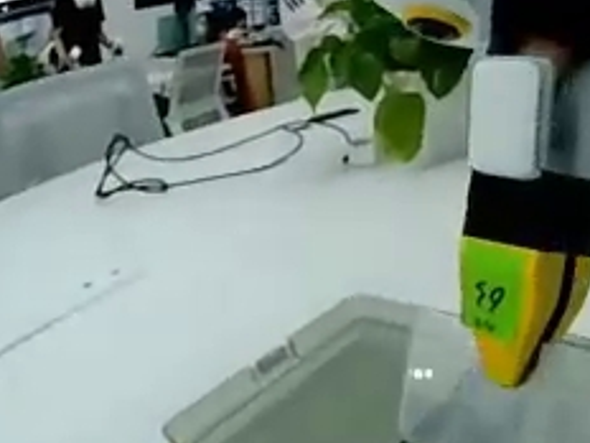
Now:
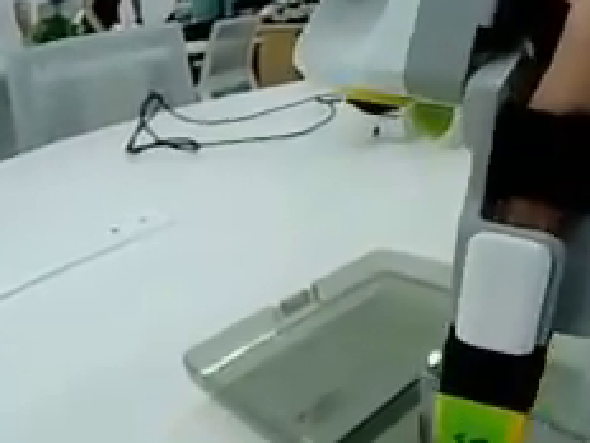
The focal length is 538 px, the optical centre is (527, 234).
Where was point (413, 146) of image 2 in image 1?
[384, 171]
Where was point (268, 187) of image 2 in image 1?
[239, 227]
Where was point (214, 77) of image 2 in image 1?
[184, 107]
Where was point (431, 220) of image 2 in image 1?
[406, 257]
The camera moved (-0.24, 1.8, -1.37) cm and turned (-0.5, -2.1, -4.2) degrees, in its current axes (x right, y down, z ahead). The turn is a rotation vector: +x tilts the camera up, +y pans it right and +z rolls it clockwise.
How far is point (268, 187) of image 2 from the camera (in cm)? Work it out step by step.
Match in image 1: (239, 227)
Lens distortion: too large to triangulate
Estimated depth ~ 53.7 cm
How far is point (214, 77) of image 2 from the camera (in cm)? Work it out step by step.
Match in image 1: (184, 107)
Lens distortion: too large to triangulate
Estimated depth ~ 240.4 cm
